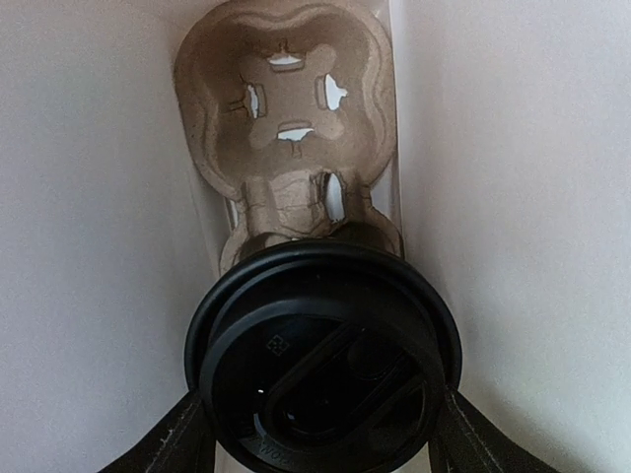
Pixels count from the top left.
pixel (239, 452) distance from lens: 3.5 inches
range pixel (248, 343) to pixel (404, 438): 2.2 inches
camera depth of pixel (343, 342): 3.4 inches
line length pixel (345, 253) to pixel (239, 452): 2.8 inches
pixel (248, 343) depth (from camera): 3.4 inches
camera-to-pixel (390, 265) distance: 3.7 inches
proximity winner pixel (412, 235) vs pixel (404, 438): pixel (404, 438)
